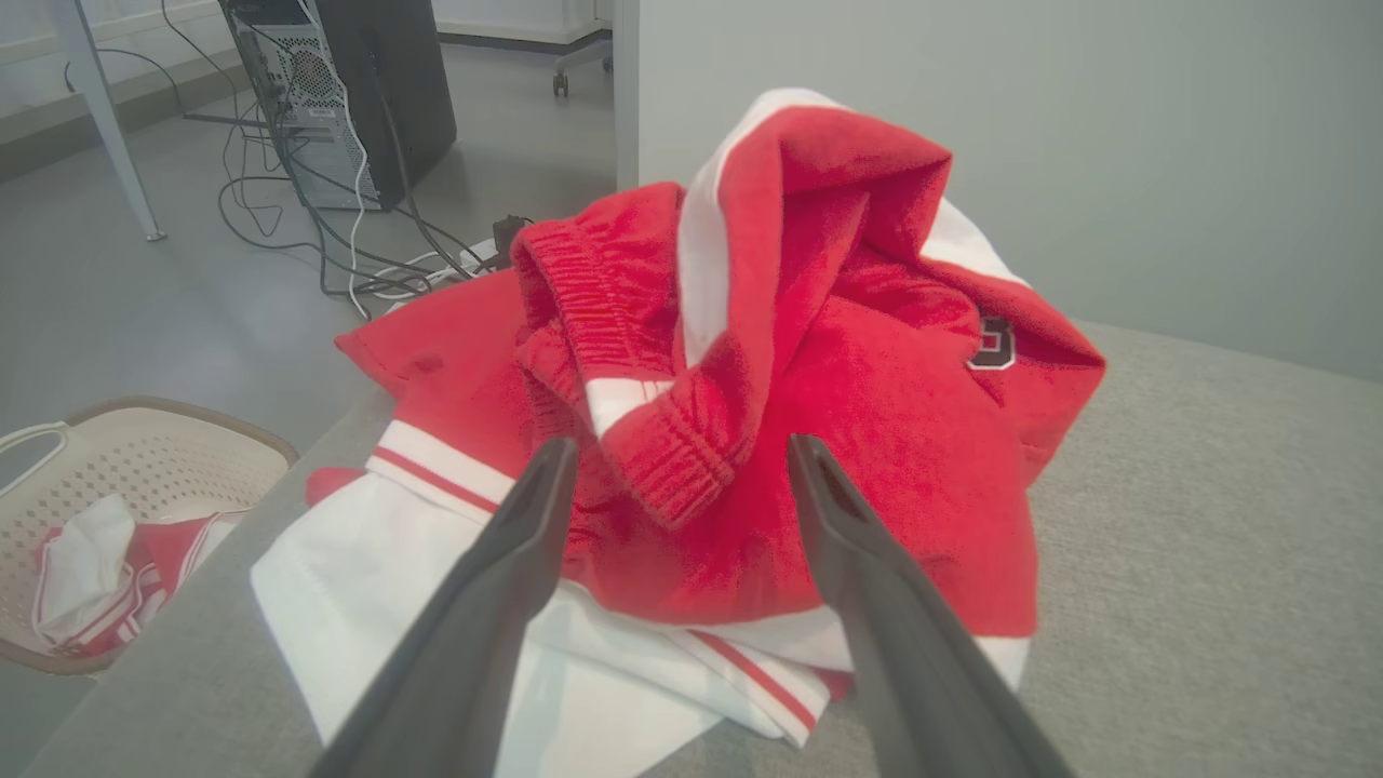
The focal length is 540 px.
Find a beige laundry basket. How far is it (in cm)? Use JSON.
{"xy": [151, 431], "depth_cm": 52.4}
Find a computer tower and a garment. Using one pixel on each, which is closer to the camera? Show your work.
Computer tower: pixel (329, 90), depth ≈ 96.9 cm
Garment: pixel (821, 358), depth ≈ 13.9 cm
Comparison: 13.9 < 96.9
Answer: garment
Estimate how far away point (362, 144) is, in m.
1.041
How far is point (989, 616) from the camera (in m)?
0.124
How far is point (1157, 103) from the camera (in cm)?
44.0
